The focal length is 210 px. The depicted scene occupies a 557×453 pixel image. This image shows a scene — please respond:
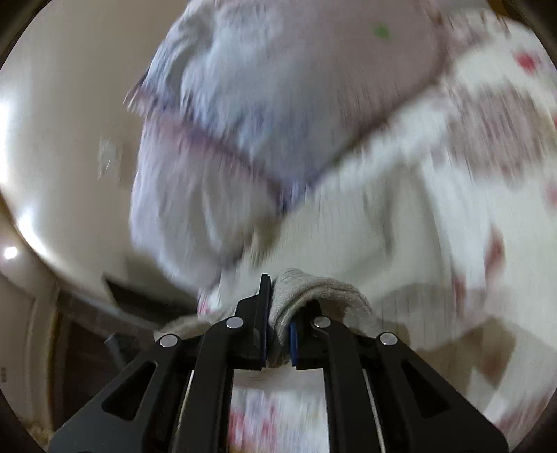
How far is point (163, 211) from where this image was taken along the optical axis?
41.2cm

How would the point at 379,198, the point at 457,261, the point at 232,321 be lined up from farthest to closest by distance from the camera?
the point at 379,198, the point at 457,261, the point at 232,321

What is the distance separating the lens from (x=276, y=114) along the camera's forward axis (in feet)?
0.827

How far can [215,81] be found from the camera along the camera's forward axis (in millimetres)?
225

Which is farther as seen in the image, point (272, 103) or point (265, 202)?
point (265, 202)

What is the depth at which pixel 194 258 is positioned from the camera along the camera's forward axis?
1.711 ft

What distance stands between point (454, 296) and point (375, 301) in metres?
0.084

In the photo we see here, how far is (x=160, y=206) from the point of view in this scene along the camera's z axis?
1.325 feet

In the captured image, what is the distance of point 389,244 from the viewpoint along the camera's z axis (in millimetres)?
197

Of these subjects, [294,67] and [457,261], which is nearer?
[457,261]

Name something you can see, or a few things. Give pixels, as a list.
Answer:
- beige wall (70, 104)

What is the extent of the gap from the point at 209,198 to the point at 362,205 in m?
0.271

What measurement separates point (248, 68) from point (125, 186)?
2.089 ft

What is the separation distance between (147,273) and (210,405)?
3.954ft

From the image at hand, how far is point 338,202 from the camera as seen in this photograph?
0.278 metres

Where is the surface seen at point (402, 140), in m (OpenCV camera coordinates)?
(0.145, -0.104, 0.205)

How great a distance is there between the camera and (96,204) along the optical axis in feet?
2.027

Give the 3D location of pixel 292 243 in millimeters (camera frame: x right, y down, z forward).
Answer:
(22, 22, 344)
